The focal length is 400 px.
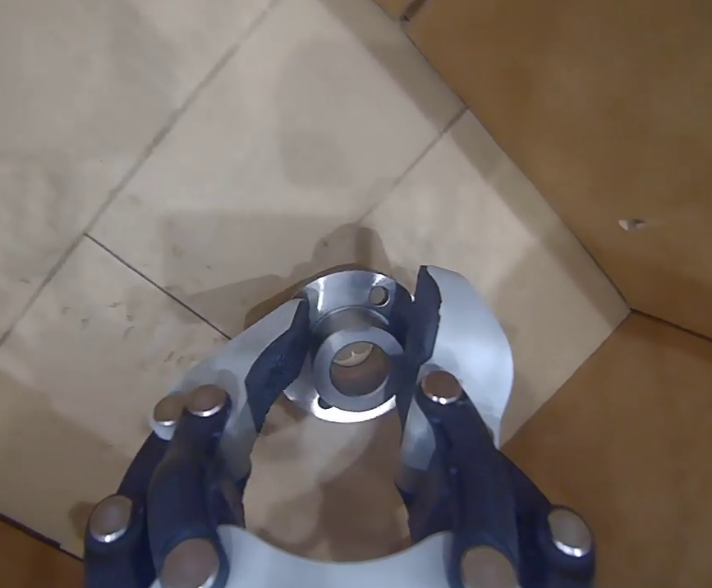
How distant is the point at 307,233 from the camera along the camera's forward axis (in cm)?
12.8

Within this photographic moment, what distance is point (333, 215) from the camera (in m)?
0.128

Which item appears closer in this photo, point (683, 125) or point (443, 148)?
point (683, 125)

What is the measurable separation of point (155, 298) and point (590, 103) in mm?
130

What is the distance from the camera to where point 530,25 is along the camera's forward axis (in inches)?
3.16

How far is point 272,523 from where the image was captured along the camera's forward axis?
6.12 inches

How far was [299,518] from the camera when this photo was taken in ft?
0.516

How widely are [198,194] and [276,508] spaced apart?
0.402ft

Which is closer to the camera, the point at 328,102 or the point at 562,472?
the point at 328,102

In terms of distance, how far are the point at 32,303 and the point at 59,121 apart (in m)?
0.055

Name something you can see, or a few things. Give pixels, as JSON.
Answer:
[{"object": "flanged metal bushing", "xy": [351, 367]}]

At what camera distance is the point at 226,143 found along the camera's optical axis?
0.384 ft

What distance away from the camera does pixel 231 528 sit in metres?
0.062

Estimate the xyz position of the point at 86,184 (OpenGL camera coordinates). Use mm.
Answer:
(-79, 32, -112)

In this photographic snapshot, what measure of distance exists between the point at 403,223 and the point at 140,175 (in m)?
0.082

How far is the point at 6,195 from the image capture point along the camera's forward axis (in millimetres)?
109

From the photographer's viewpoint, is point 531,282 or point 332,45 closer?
point 332,45

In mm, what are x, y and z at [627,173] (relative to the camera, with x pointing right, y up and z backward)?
(66, 29, -96)
